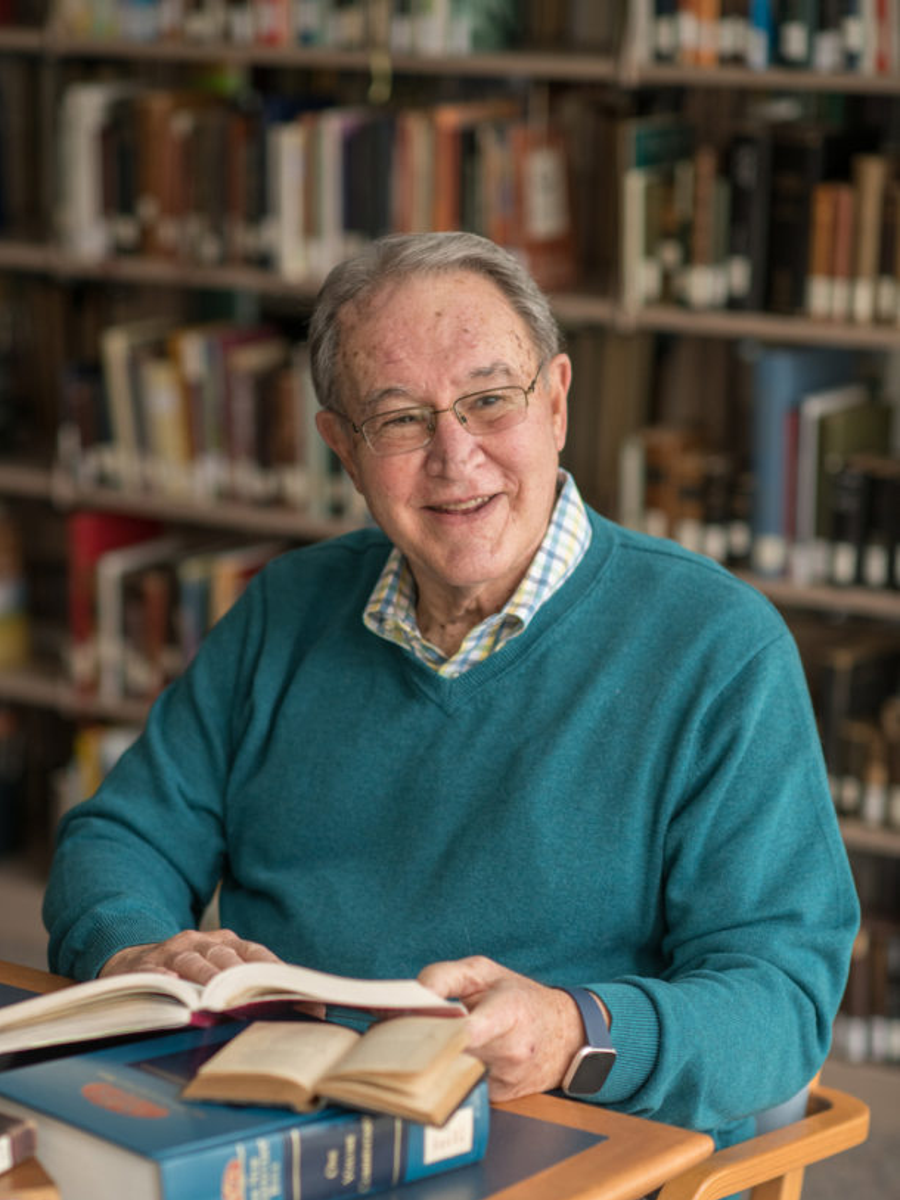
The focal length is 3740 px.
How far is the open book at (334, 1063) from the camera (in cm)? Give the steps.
Opposite edges: (190, 1082), (483, 1073)
Physical size ≈ 17.5 cm
Size in pixels = sqrt((483 - 190)^2 + (1082 - 1073)^2) = 293 px
Distance = focal length * physical size / size in pixels = 3740 * 17.5 / 293 = 223.4 cm
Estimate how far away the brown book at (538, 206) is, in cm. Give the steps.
Opposite edges: (534, 120), (547, 291)
Physical size ≈ 18.1 cm
Size in pixels = sqrt((547 - 534)^2 + (291 - 120)^2) = 171 px
Distance = focal length * physical size / size in pixels = 3740 * 18.1 / 171 = 395.9 cm
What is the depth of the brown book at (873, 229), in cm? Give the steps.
Opposite edges: (872, 154), (868, 324)
Physical size ≈ 16.8 cm
Size in pixels = sqrt((872 - 868)^2 + (324 - 154)^2) = 170 px
Distance = focal length * physical size / size in pixels = 3740 * 16.8 / 170 = 369.6 cm
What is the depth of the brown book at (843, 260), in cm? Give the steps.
Opposite edges: (847, 184), (841, 319)
Physical size ≈ 13.6 cm
Size in pixels = sqrt((847 - 841)^2 + (319 - 184)^2) = 135 px
Distance = focal length * physical size / size in pixels = 3740 * 13.6 / 135 = 376.8 cm
